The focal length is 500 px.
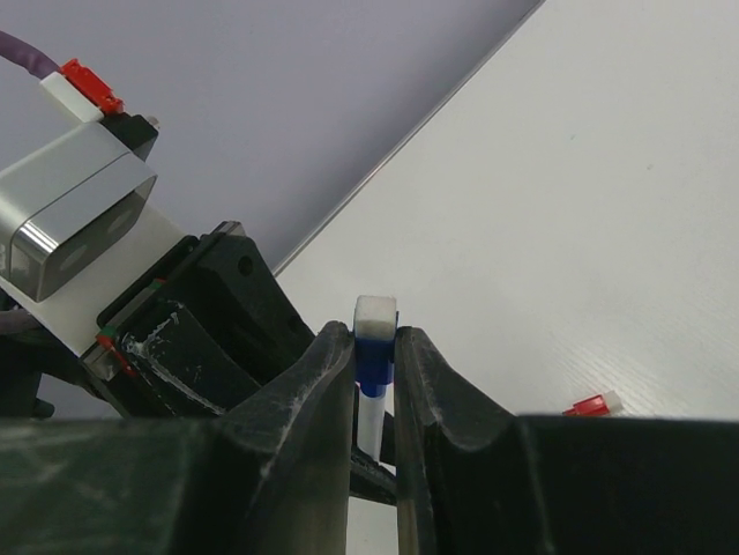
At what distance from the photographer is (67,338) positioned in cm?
16.8

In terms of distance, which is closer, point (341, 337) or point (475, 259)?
point (341, 337)

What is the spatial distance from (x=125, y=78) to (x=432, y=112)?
371 millimetres

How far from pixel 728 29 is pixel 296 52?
462 millimetres

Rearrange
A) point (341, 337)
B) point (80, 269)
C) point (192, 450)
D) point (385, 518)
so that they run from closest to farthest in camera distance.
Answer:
point (192, 450) < point (341, 337) < point (80, 269) < point (385, 518)

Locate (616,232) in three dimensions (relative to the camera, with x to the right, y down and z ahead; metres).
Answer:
(0.225, -0.040, 0.445)

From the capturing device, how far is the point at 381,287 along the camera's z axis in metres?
0.569

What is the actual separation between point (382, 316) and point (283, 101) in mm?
548

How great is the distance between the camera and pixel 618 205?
0.456 m

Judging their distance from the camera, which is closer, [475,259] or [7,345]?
[7,345]

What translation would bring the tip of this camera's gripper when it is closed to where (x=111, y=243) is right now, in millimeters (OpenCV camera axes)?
(-89, -29, 21)

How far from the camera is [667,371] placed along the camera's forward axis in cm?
37.0

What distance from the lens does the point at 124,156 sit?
0.488 ft

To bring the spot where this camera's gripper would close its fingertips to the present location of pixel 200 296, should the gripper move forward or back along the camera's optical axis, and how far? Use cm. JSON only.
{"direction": "forward", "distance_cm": 4.1}

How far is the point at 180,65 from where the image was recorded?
0.548 m

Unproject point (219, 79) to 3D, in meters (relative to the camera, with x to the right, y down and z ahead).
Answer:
(-0.172, -0.228, 0.575)

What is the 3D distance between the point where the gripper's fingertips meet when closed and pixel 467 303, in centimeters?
36.0

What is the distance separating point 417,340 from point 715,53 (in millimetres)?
534

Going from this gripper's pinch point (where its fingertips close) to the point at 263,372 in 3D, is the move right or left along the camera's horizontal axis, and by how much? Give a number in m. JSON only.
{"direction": "left", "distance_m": 0.045}

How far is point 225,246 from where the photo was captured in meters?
0.191

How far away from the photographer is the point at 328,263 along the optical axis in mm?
638

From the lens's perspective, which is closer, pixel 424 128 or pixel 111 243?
pixel 111 243

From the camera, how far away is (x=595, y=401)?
0.379m

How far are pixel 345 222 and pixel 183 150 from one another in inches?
8.47

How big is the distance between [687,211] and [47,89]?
0.458 m

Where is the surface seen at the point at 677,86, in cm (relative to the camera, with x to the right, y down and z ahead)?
(30.6, -19.0, 48.1)

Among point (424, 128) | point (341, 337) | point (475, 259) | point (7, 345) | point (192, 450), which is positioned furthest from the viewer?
point (424, 128)
